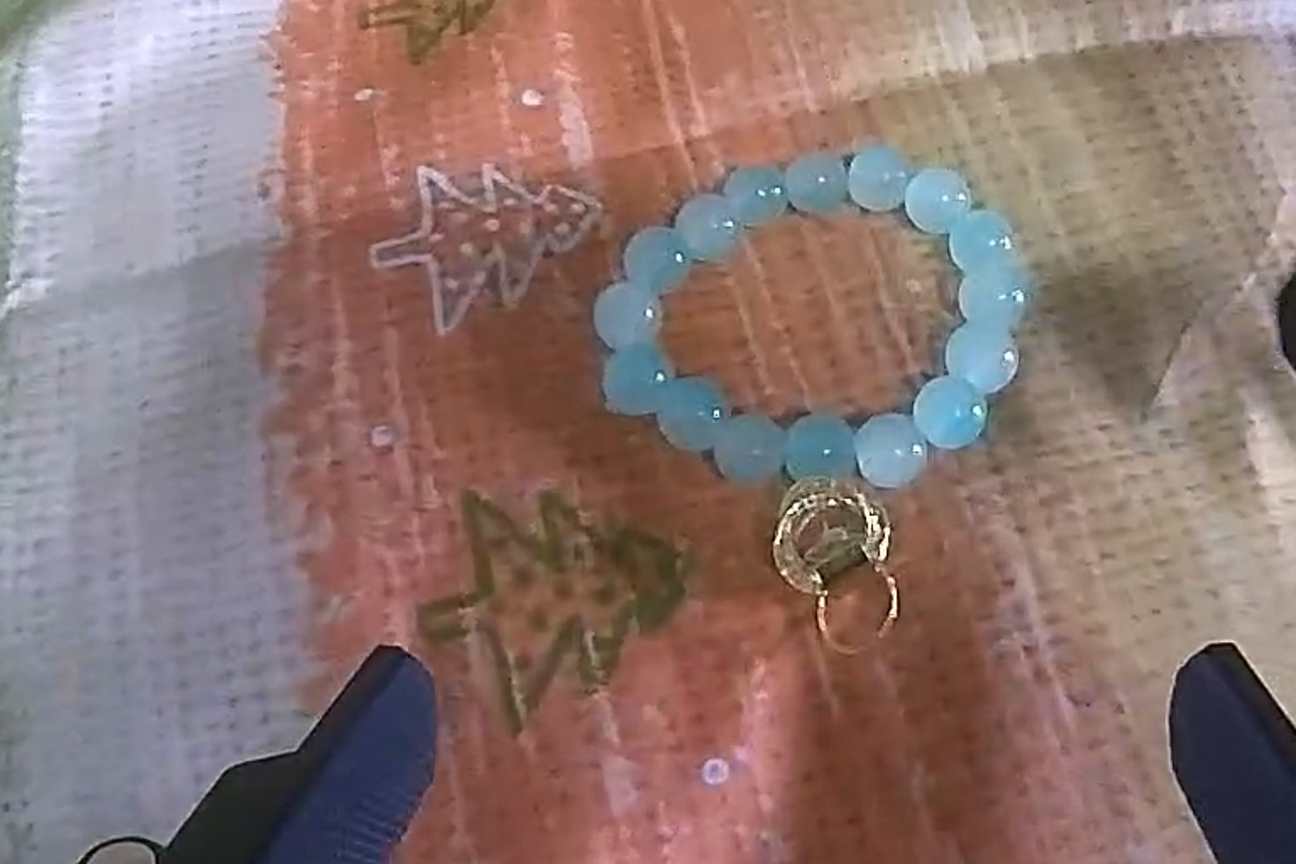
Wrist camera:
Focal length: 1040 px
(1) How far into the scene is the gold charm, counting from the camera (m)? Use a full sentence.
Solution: The depth of the gold charm is 0.159 m.
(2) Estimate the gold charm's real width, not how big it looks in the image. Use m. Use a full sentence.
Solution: The breadth of the gold charm is about 0.016 m.
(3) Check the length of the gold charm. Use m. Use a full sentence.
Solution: Judging from the image, the gold charm is about 0.027 m long.
